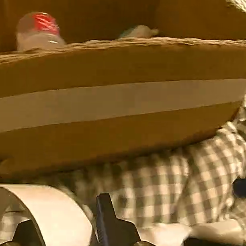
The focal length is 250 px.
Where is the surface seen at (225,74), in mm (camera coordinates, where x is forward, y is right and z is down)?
(197, 89, -41)

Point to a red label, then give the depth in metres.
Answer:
(45, 21), 0.297 metres

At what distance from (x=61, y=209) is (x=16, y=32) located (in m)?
0.291

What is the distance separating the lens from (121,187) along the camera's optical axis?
0.230 metres

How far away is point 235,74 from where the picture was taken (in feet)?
0.668

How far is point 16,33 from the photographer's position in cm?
30.1

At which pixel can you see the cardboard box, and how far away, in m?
(96,109), 0.166 m

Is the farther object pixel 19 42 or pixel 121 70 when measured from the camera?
pixel 19 42

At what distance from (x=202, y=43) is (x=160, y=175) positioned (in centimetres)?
13.9

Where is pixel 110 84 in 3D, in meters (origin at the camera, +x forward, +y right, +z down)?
(0.154, -0.007, -0.024)

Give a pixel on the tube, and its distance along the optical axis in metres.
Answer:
[168,235], 0.172 metres

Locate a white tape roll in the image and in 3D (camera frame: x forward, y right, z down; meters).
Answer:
[43,225], at (0.086, -0.029, 0.040)

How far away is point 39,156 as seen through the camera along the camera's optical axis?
0.185 meters

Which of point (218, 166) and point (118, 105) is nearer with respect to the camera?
point (118, 105)

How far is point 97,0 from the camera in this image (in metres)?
0.345

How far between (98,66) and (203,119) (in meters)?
0.145

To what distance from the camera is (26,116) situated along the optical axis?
5.70 inches

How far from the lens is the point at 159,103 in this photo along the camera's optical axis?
0.191 m

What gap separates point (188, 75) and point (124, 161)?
0.114 meters

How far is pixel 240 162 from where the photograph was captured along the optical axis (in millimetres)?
277
